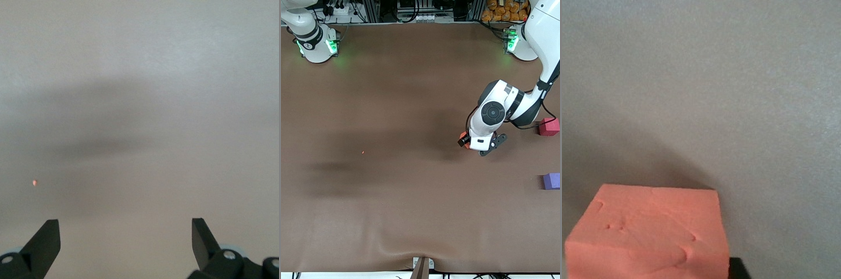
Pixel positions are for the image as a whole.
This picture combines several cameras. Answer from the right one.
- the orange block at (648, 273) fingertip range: 5.5 centimetres.
